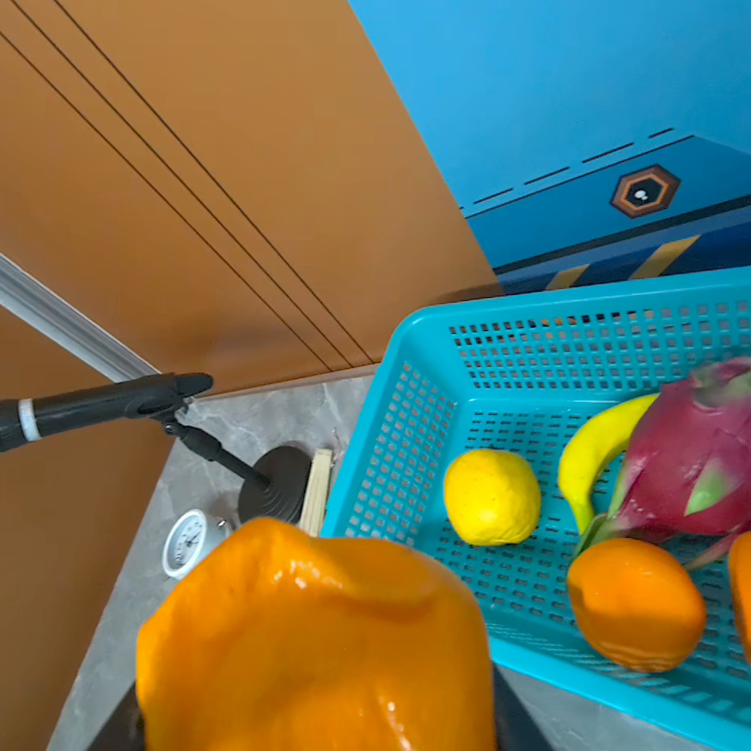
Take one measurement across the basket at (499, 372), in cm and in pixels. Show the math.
Actual size ≈ 26.5 cm
Edge pixels: (633, 282), (685, 736)
Size in pixels = √((685 − 633)² + (736 − 282)²) = 457 px
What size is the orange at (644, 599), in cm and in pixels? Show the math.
Actual size ≈ 7.1 cm
Edge pixels: (584, 637), (687, 573)
Size in pixels = √((687 − 584)² + (637 − 573)²) = 121 px
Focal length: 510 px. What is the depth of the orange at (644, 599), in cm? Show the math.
Depth = focal length × actual size / size in pixels = 510 × 7.1 / 121 = 29.9 cm
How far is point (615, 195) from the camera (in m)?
0.415
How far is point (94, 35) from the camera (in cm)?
42.1
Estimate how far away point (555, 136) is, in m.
0.388
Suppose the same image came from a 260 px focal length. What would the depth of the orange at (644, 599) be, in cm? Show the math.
Depth = focal length × actual size / size in pixels = 260 × 7.1 / 121 = 15.3 cm
